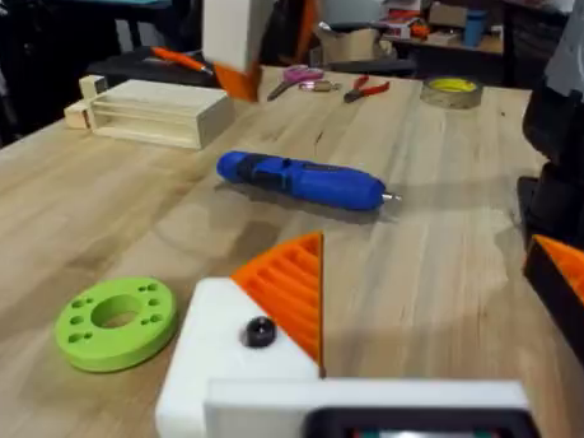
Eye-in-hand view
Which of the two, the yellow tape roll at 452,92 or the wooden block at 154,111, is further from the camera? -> the yellow tape roll
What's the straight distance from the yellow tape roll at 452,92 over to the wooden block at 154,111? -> about 49 cm
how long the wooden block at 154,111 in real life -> about 21 cm
